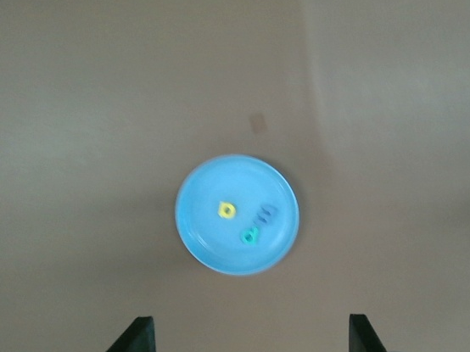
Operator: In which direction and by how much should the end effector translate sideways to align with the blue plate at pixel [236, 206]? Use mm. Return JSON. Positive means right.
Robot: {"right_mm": -54}
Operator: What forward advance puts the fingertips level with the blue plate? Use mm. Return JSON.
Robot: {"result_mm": 389}
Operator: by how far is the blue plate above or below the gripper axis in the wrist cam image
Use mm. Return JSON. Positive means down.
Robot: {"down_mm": -12}
